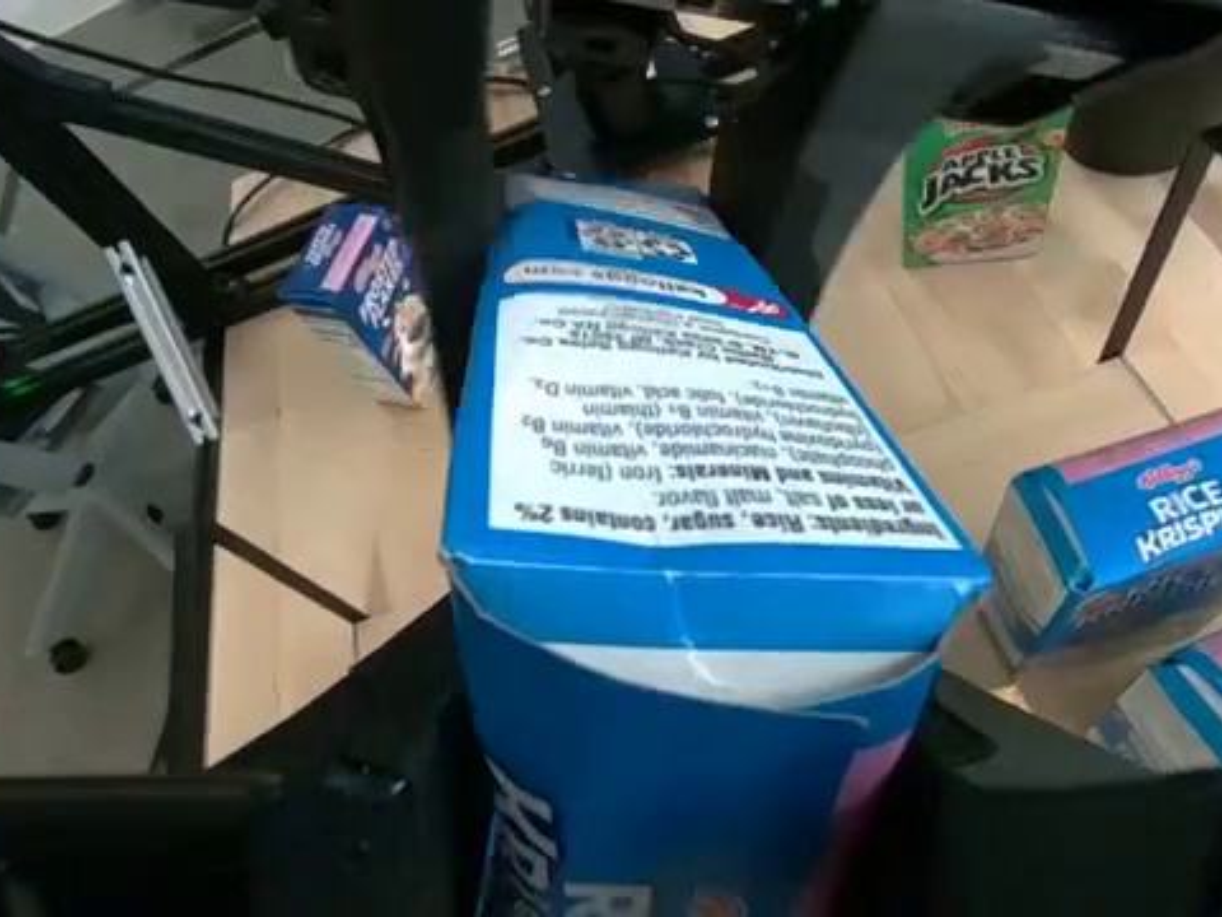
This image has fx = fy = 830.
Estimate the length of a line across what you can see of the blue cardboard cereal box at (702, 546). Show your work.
True size: about 4.1 cm
Opposite edges: (444, 546), (973, 546)
Size in the image = 973 - 444 = 529 px
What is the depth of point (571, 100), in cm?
62.0
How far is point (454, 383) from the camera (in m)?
0.124
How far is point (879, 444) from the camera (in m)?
0.075
